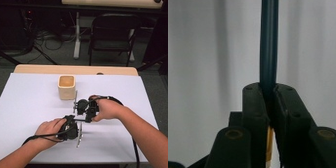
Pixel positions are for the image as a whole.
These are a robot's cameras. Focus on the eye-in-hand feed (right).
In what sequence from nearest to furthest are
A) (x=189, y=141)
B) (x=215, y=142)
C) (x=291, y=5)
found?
(x=215, y=142) < (x=291, y=5) < (x=189, y=141)

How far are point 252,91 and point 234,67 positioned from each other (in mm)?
70

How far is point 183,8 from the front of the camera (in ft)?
0.506

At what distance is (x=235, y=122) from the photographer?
0.084 metres

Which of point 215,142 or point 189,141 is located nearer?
point 215,142

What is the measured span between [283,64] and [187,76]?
2.94 inches

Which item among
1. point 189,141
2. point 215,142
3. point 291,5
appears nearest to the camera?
point 215,142

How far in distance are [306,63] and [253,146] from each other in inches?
4.01

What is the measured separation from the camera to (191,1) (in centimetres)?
15.3

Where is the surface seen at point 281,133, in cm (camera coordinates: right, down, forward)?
(1.1, 1.9, 8.0)

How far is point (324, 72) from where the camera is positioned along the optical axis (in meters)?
0.163

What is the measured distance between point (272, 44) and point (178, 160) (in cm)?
13.8

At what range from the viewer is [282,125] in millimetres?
79

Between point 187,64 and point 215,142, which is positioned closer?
point 215,142

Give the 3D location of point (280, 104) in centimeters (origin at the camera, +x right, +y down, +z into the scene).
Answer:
(1.1, 0.8, 8.5)

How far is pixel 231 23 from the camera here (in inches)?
6.15

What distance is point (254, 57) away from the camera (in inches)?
6.32

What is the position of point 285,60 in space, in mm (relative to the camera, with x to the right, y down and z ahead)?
(25, -17, 161)

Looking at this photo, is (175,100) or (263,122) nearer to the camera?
(263,122)

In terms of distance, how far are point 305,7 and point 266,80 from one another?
85 mm

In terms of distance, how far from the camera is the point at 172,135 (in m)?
0.173

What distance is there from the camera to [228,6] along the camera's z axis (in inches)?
6.06

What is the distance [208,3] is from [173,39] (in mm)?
37
